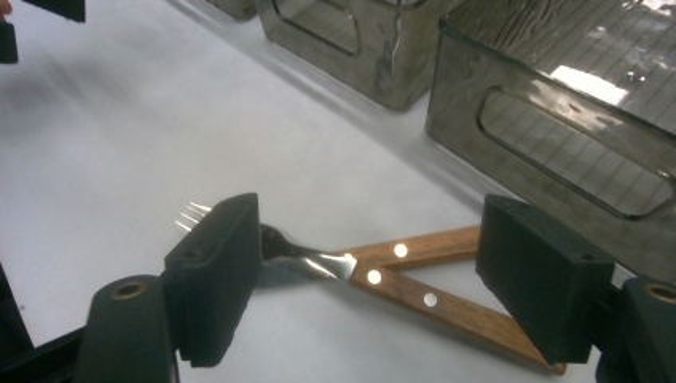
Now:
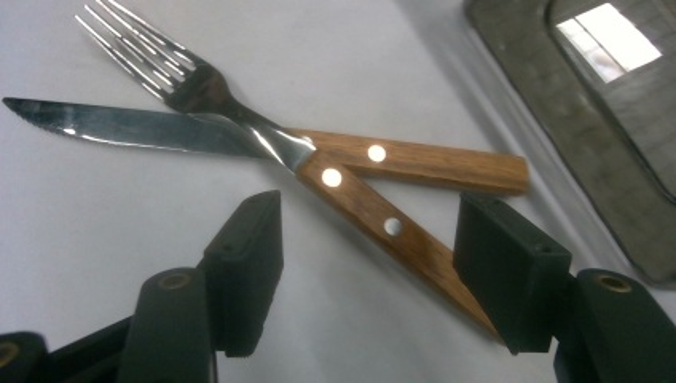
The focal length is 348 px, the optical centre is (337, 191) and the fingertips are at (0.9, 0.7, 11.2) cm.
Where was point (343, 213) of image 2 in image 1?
[391, 300]
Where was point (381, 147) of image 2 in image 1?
[403, 245]
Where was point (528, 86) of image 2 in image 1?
[492, 169]
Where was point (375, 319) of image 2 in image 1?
out of view
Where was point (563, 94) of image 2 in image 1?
[518, 169]
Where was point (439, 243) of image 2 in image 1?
[471, 303]
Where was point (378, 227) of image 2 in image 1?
[419, 303]
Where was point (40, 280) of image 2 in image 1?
out of view
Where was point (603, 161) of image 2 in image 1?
[572, 206]
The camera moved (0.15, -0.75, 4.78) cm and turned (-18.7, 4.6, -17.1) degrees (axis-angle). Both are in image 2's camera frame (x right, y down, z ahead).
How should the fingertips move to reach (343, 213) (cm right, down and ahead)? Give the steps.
In image 1: (391, 300)
Lens distortion: small
Corrected for the turn = (391, 300) rotated by (18.7, -4.6, 17.1) degrees = (345, 191)
Parallax in y = 191 - 213 = -22 px
Pixels from centre = 191 - 191 = 0 px
Depth = (focal length × move down - pixels from centre × move ahead) / parallax = (348 × (-0.75) - 0 × 4.78) / (-22) = (-261 - 0) / (-22) = -261 / (-22) = 11.9 cm
Right of the camera = (x - centre x) × depth / focal length = (343 - 337) × 11.9 / 348 = 0.2 cm
Down from the camera = (y - centre y) × depth / focal length = (213 - 191) × 11.9 / 348 = 0.8 cm
From the fingertips = (right, down, depth) - fingertips = (0.2, 0.8, 11.9) - (0.9, 0.7, 11.2) = (-0.7, 0.1, 0.7) cm
If I closed now, would that point be between the fingertips? maybe
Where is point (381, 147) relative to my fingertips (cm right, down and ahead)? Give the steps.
In image 1: (403, 245)
Lens distortion: small
Corrected for the turn = (403, 245) rotated by (18.7, -4.6, 17.1) degrees = (373, 145)
Parallax in x = 373 - 381 = -8 px, too small to triangulate
Depth ≈ 13.3 cm
Right of the camera = (x - centre x) × depth / focal length = (381 - 337) × 13.3 / 348 = 1.7 cm
Down from the camera = (y - centre y) × depth / focal length = (147 - 191) × 13.3 / 348 = -1.7 cm
From the fingertips = (right, down, depth) - fingertips = (1.7, -1.7, 13.3) - (0.9, 0.7, 11.2) = (0.8, -2.4, 2.1) cm
If I closed now, would that point be between the fingertips? no
